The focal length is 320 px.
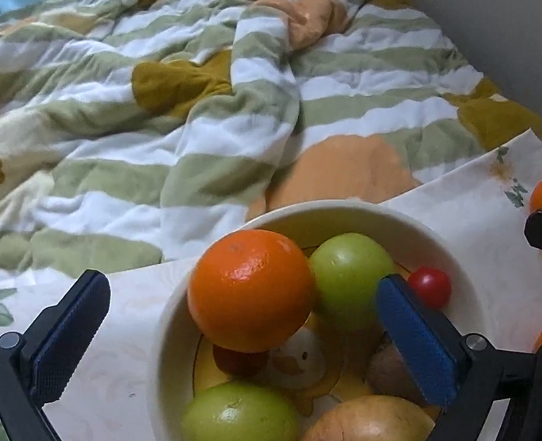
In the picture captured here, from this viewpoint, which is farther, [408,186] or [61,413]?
[408,186]

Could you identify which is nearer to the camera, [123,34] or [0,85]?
[0,85]

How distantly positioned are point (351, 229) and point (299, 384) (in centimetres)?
9.7

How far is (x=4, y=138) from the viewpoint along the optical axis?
379 millimetres

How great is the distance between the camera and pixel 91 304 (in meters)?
0.09

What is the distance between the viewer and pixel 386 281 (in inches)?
4.24

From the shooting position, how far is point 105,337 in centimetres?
17.1

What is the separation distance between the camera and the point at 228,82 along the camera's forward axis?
464 millimetres

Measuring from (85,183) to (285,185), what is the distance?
0.29 meters

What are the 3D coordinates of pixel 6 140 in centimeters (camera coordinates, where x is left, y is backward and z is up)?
(44.2, -38.0, 12.0)

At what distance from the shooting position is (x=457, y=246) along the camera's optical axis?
0.21 meters

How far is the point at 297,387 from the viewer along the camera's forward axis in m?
0.16

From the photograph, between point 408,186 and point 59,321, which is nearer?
point 59,321

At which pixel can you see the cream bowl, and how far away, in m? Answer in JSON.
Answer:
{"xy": [165, 331], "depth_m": 0.145}

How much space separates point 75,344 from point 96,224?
1.103 feet

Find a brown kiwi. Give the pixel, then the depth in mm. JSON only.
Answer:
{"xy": [388, 370], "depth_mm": 139}

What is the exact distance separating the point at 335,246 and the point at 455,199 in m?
0.16

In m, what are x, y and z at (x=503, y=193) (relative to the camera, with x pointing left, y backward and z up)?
(-0.224, -0.242, 0.018)

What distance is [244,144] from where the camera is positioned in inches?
15.35
